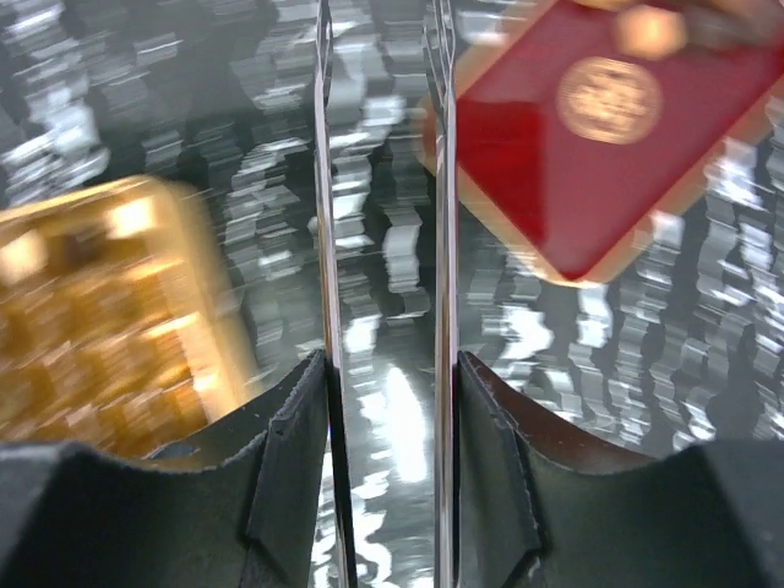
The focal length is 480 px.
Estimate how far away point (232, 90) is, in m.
0.330
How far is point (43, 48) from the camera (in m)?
0.323
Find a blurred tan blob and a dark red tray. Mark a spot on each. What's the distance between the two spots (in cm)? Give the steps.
Blurred tan blob: pixel (649, 27), depth ~ 33.0 cm
Dark red tray: pixel (588, 161), depth ~ 34.3 cm
Difference in the image plane ~ 9.7 cm
Depth difference = 34.3 - 33.0 = 1.3 cm
Total distance = sqrt(difference in the image plane**2 + depth difference**2) = sqrt(9.7**2 + 1.3**2) = 9.8 cm
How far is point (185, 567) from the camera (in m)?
0.055
